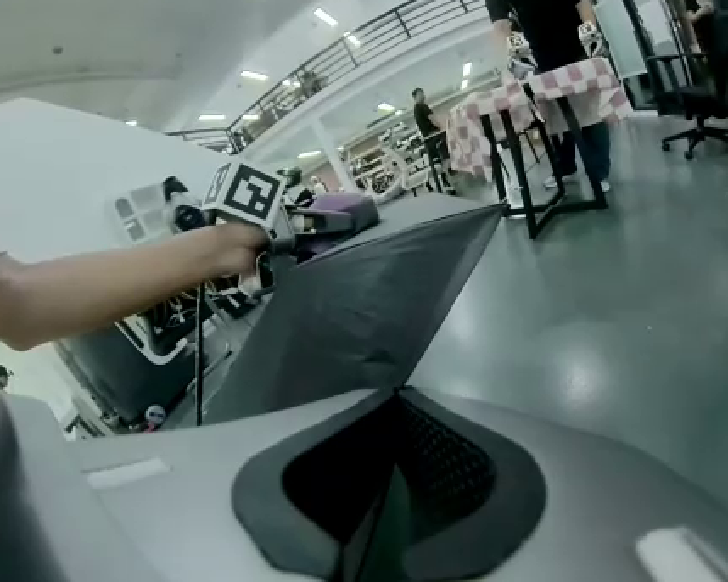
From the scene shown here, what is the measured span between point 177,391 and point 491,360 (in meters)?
1.968

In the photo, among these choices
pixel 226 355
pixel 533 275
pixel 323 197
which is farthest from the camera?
pixel 226 355

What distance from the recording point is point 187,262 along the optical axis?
26.2cm

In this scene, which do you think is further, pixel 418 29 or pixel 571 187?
pixel 418 29

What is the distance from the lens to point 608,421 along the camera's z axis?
39.9cm

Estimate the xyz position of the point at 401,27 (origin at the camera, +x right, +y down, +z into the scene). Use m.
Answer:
(0.559, -5.190, 3.553)

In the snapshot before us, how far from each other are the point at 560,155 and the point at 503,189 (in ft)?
2.202

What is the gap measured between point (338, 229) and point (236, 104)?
9.570 meters

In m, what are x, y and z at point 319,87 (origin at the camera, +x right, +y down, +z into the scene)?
(-1.143, -4.555, 4.817)

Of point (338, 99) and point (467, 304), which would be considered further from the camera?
point (338, 99)

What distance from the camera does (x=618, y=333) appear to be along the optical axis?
52.3 cm

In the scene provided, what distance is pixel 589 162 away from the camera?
2.895 ft

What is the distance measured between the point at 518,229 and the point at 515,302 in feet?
2.164

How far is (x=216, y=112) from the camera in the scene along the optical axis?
666.3cm

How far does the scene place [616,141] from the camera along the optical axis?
1.619 m

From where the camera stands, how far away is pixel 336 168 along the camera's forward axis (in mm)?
5485

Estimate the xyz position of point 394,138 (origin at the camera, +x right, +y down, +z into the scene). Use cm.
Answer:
(57.1, -315.8, 474.3)

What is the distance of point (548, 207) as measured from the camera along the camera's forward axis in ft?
3.879

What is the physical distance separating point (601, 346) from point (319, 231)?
779 mm

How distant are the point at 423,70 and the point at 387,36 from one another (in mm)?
1044

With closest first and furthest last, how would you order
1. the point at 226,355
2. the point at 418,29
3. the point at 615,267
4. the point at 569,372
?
the point at 569,372, the point at 615,267, the point at 226,355, the point at 418,29

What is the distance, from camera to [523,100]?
722 millimetres

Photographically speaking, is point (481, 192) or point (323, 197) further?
point (481, 192)
